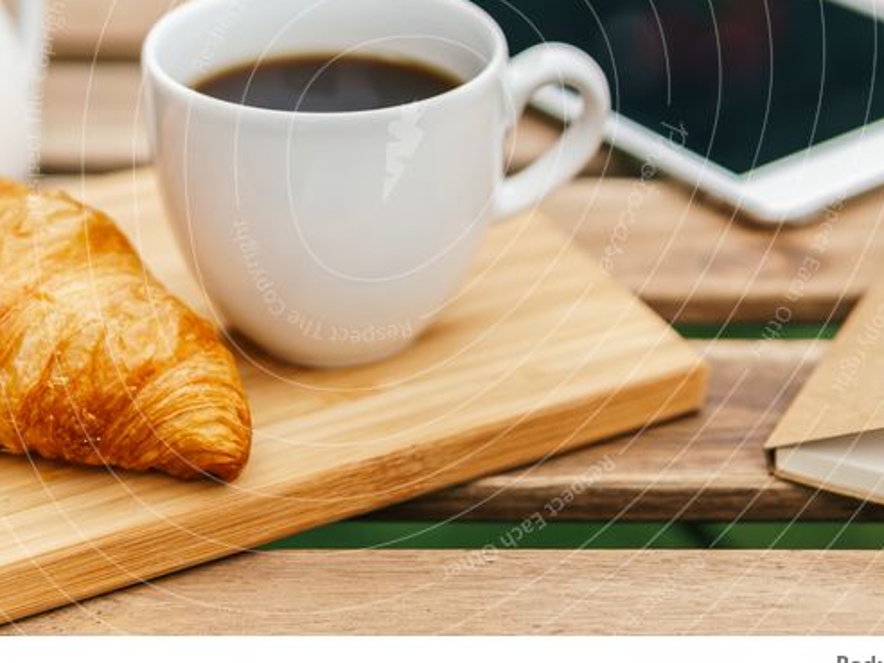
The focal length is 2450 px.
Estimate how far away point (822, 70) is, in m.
0.694
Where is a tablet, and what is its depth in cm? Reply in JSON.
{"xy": [753, 56], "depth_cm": 70.4}
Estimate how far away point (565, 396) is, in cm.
58.3
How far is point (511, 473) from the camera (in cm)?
57.3
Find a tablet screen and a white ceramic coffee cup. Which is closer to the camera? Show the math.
Tablet screen: pixel (726, 49), depth ≈ 70.9 cm
White ceramic coffee cup: pixel (347, 176), depth ≈ 56.4 cm
Depths: 56.4 < 70.9
Answer: white ceramic coffee cup
